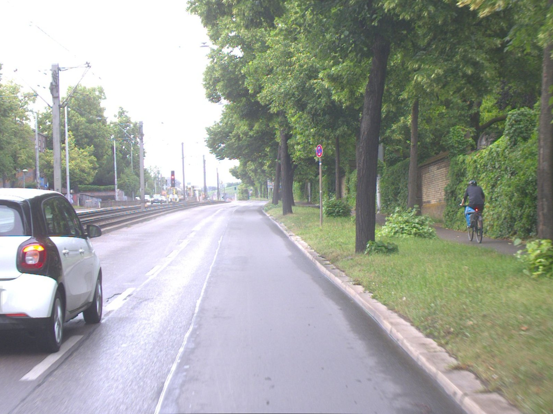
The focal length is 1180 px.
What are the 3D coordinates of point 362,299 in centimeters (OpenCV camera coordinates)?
(116, 125, 1609)

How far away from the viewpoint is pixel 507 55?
69.9ft

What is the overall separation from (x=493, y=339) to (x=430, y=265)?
351 inches

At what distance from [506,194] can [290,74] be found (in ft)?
47.2

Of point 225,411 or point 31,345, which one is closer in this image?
point 225,411

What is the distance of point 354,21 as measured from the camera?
2048 cm

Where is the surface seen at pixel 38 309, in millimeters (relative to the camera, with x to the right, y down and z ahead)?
(-1989, 857, 9884)

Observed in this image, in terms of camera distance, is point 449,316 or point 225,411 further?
point 449,316

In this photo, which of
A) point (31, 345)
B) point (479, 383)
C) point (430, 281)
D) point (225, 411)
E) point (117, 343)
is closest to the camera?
point (225, 411)

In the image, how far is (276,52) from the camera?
45.4 metres

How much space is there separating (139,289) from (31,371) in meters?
8.04

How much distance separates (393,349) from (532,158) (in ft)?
64.2

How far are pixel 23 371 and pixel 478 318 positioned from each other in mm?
4495

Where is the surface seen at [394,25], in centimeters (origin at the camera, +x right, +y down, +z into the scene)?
(208, -318, 2089)

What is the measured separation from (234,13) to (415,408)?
17.2 metres

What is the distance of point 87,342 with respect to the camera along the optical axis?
1191 cm

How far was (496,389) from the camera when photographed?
8.42 metres

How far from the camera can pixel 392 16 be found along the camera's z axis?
64.5 ft

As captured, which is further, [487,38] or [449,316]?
[487,38]

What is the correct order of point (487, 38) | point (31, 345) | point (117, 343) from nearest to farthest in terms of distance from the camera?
point (31, 345), point (117, 343), point (487, 38)

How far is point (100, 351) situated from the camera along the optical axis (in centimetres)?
1108

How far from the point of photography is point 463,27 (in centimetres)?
1937

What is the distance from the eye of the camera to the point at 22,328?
9842 mm
